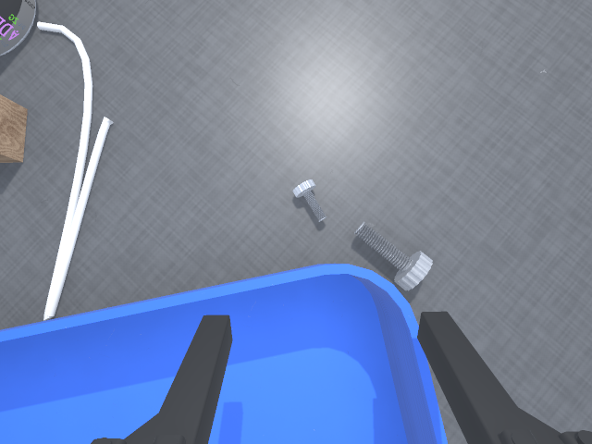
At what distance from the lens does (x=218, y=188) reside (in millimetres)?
218

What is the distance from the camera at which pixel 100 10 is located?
0.237 metres

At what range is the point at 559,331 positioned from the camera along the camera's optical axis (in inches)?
7.86

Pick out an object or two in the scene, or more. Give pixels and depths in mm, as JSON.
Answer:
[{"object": "bolt", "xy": [407, 265], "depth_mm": 192}]

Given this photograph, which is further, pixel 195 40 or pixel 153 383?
pixel 195 40

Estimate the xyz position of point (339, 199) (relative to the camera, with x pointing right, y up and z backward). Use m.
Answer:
(0.029, 0.015, -0.214)

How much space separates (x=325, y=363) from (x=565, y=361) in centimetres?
14.4

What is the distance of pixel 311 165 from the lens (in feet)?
0.714

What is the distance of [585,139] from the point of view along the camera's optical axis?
0.213m

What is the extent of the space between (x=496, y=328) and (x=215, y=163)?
0.206 meters

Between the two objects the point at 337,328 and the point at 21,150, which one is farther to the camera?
the point at 21,150

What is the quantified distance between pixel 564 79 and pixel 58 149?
34.4 centimetres

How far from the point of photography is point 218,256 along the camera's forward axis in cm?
21.2

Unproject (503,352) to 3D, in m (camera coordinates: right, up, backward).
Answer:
(0.126, -0.079, -0.199)

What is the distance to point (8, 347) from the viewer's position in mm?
207

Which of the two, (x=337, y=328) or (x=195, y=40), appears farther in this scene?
(x=195, y=40)

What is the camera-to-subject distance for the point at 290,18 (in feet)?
0.758

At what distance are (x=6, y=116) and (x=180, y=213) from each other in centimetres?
12.8
